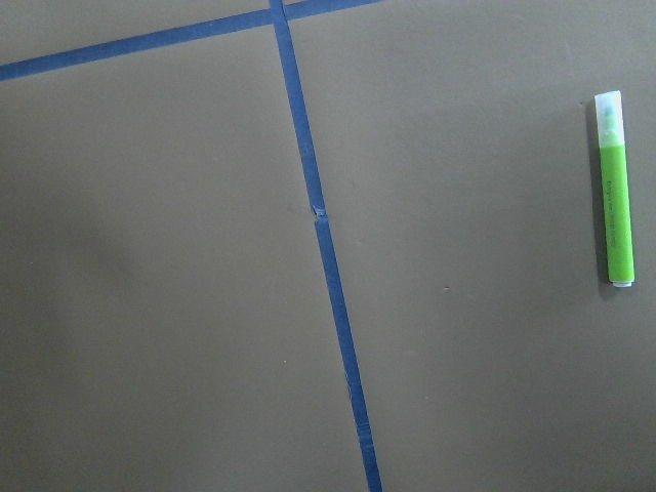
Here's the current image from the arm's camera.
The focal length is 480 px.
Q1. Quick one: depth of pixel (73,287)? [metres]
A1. 0.334 m.

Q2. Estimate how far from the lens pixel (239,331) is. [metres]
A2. 0.339 m.

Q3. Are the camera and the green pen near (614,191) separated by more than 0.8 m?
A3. No.

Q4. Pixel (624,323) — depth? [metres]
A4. 0.342 m.

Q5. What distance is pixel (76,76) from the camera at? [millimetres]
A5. 319 mm.

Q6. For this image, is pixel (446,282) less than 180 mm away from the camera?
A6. No.

